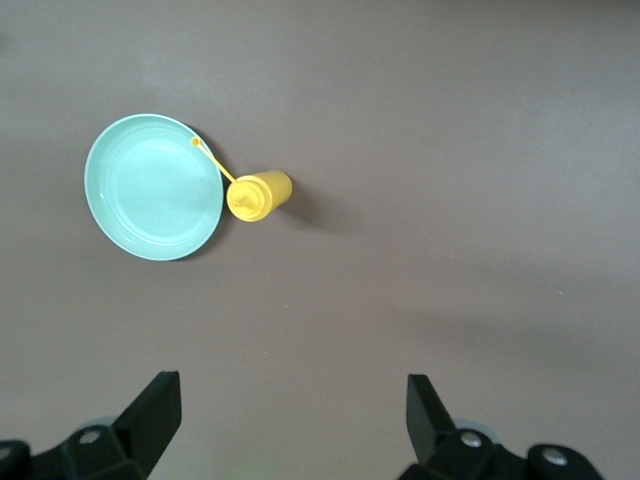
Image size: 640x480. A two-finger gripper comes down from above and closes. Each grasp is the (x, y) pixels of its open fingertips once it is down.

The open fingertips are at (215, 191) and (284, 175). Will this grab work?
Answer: Yes

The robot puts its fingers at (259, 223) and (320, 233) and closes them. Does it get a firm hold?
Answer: No

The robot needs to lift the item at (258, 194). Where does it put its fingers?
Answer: [[248, 156], [258, 235]]

